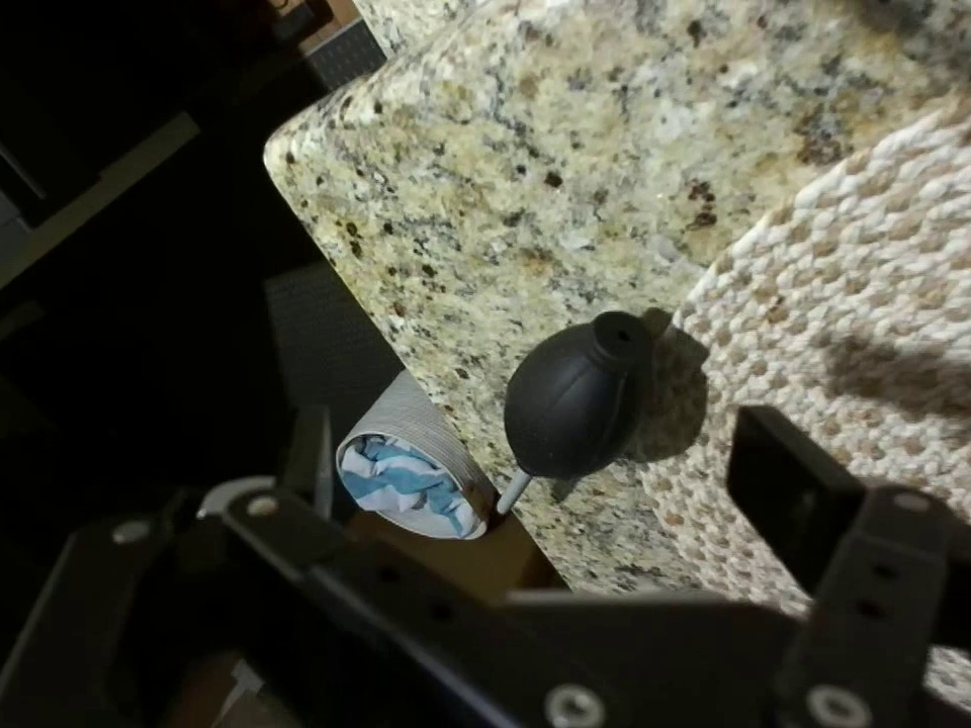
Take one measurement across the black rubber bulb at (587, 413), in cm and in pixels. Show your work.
Actual size: about 4.9 cm
Edges: (506, 394), (637, 425)
Size in the image = sqrt((637 - 506)^2 + (425 - 394)^2) = 135 px
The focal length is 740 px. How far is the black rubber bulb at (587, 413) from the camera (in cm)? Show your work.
Depth = focal length * actual size / size in the image = 740 * 4.9 / 135 = 26.9 cm
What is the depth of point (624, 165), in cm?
24.5
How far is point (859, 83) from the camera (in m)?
0.196
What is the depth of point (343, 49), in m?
1.508
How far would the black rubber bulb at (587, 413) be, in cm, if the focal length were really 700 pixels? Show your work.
Depth = focal length * actual size / size in the image = 700 * 4.9 / 135 = 25.4 cm
